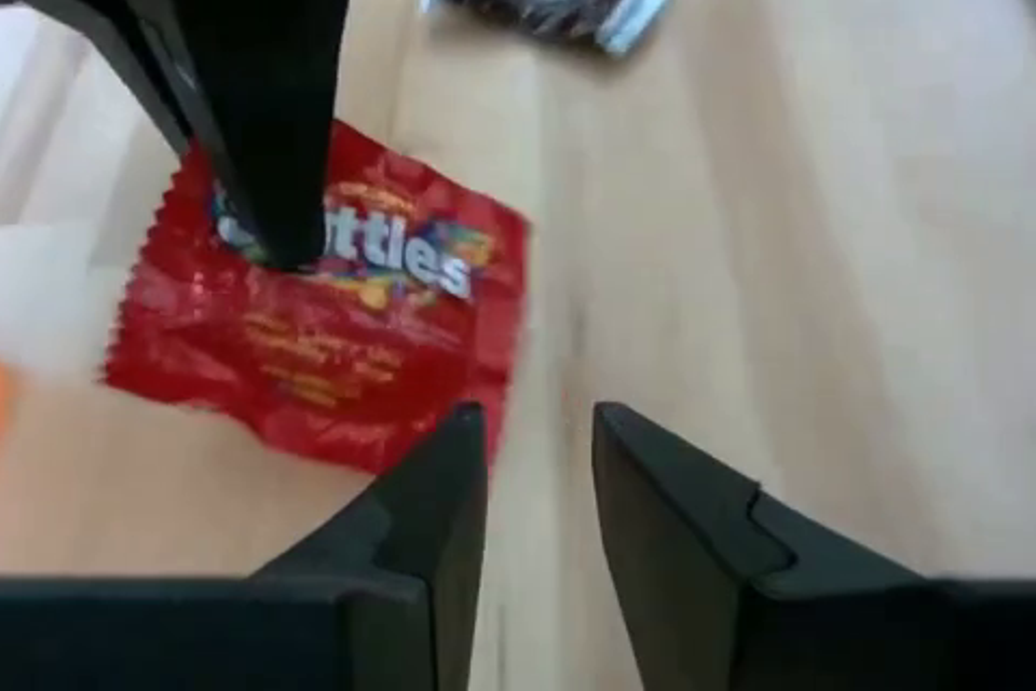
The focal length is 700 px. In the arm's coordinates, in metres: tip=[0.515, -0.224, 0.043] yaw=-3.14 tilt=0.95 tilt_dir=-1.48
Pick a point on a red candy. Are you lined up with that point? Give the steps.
Red candy: at (333, 355)
Where the gripper would land if lowered vertically: (551, 514)
Gap right in the image ≈ -0.042 m
Gap up in the image ≈ 0.026 m
Image right, in the arm's axes = (cos(yaw), sin(yaw)) = (cos(-3.14), sin(-3.14)) = (-1.000, -0.002)
Image up, in the arm's axes = (-sin(yaw), cos(yaw)) = (0.002, -1.000)
Move = gap right × image right + gap up × image up = -0.042 × (-1.000, -0.002) + 0.026 × (0.002, -1.000) = (0.042, -0.026) m
Target = tip + move = (0.515, -0.224) + (0.042, -0.026) = (0.557, -0.250) m
Distance to move = √(0.042² + (-0.026)²) = 0.049 m
Lined up (within 0.02 m)? 0.049 ≥ 0.02, so no
